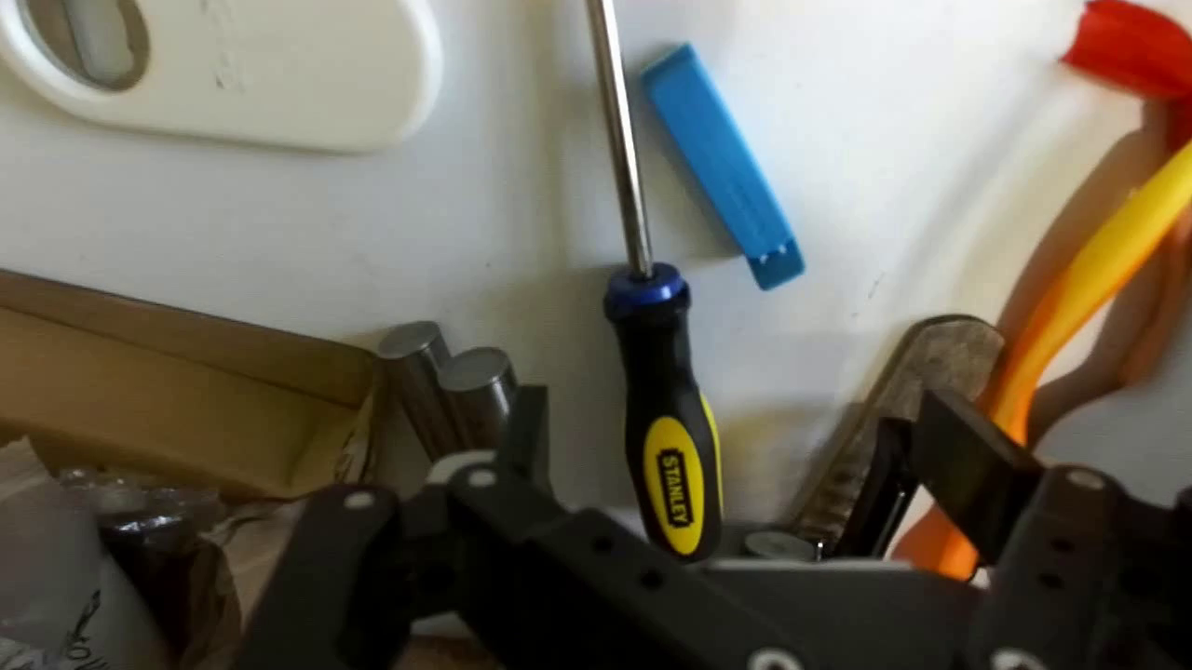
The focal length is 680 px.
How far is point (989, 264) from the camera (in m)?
0.177
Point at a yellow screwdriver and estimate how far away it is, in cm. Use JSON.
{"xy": [673, 446], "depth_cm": 18.4}
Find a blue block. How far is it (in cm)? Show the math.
Position in the image: (722, 167)
Endpoints: (661, 58), (786, 282)
Apparent span = √((786 - 661)² + (282 - 58)²) = 257 px
Real span ≈ 6.1 cm
Distance from the camera = focal length × real span / apparent span = 680 × 6.1 / 257 = 16.1 cm
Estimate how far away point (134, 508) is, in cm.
16.5
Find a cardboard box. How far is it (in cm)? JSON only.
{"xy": [186, 381], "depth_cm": 19.6}
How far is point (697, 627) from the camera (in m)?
0.074
